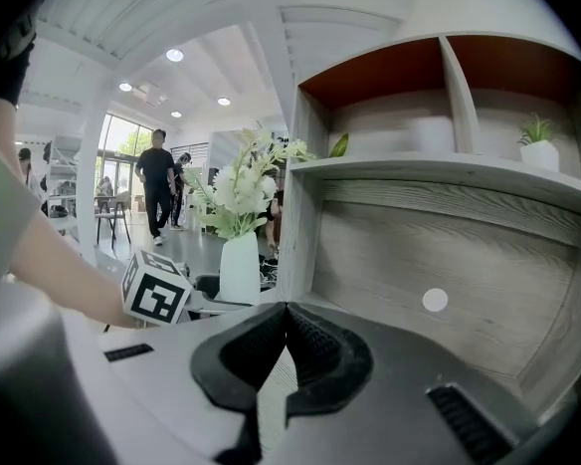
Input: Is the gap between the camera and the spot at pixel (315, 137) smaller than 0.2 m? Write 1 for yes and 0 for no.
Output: 0
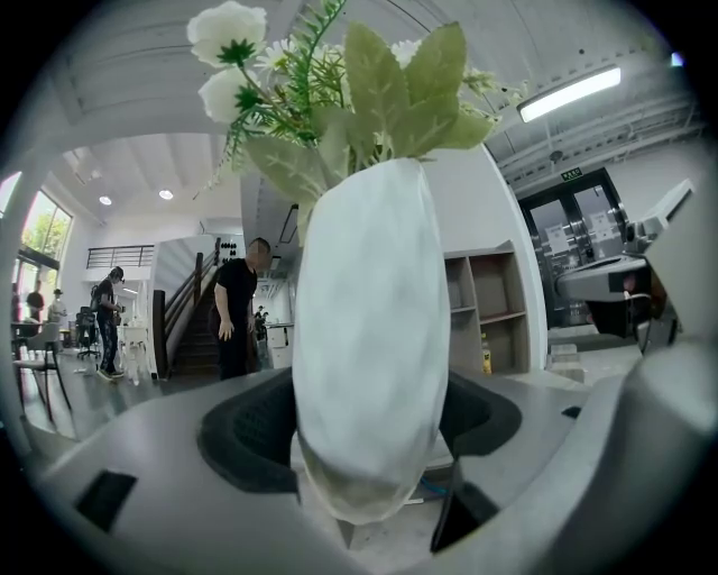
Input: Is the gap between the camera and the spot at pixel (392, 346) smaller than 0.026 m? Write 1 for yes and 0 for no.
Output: 0
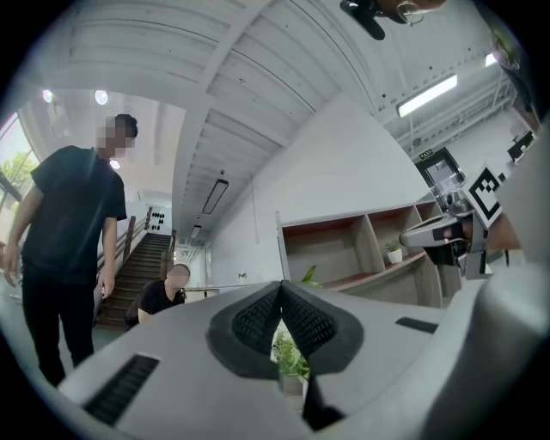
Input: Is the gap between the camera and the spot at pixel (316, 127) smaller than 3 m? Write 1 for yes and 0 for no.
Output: 1
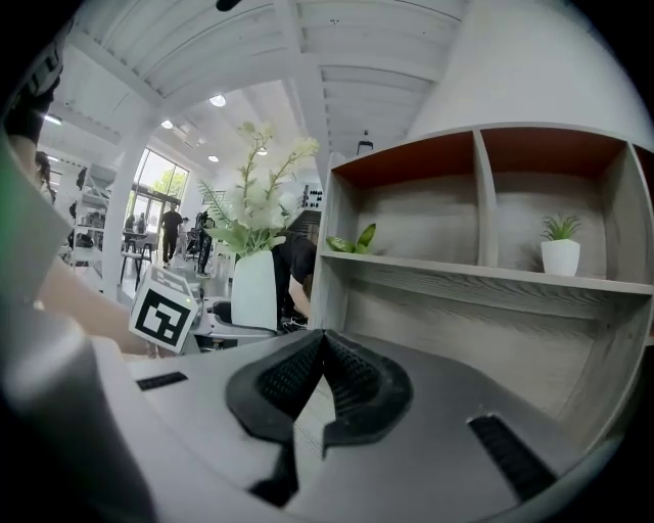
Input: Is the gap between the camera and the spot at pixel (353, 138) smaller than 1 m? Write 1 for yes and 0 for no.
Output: 0
